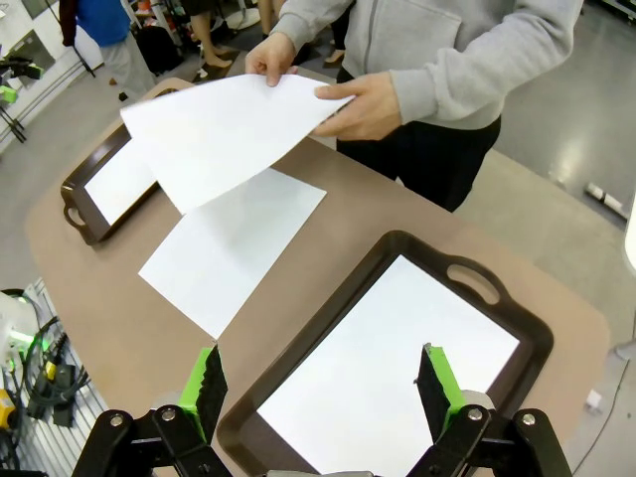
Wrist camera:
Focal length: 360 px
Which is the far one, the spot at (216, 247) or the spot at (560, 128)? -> the spot at (560, 128)
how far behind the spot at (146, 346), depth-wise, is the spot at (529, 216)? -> approximately 0.96 metres
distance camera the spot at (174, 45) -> approximately 2.41 metres
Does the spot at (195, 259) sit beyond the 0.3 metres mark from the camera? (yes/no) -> yes
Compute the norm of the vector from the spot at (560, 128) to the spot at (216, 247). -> approximately 2.05 metres
